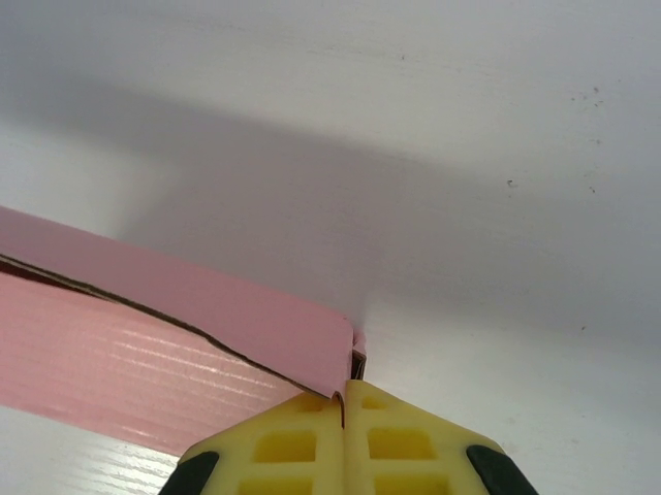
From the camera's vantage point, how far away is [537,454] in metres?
0.195

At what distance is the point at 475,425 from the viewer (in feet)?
0.652

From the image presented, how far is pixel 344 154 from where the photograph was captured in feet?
0.740

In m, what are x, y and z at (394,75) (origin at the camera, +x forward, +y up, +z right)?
(0.231, 0.099, 0.035)

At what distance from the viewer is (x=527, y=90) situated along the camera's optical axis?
22.5cm

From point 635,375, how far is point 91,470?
0.280 metres

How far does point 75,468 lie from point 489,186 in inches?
10.40

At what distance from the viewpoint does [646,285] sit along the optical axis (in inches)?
8.04

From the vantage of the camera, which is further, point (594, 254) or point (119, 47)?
point (119, 47)

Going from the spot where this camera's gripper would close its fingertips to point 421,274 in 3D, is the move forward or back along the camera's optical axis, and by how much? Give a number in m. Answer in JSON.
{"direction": "forward", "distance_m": 0.119}

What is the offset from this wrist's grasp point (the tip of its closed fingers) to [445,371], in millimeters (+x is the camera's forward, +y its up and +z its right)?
(110, -28, 56)

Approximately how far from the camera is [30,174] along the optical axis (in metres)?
0.235

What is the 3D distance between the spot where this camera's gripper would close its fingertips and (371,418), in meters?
0.021

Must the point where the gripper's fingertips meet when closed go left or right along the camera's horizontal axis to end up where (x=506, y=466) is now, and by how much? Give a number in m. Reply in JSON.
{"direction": "right", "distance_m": 0.024}

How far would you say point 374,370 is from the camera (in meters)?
0.206

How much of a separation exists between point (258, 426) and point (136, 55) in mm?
251

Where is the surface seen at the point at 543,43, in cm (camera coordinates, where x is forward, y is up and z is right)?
(22.9, 11.7, 12.1)

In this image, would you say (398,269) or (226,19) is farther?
(226,19)

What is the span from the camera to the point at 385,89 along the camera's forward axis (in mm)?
230

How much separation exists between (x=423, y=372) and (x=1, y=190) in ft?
0.860

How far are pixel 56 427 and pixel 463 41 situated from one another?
310 millimetres

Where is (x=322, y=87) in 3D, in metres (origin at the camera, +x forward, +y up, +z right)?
(0.233, 0.093, -0.006)

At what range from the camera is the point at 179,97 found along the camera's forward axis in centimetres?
23.7

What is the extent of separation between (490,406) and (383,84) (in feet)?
0.600

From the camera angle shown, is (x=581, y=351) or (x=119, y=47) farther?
(x=119, y=47)
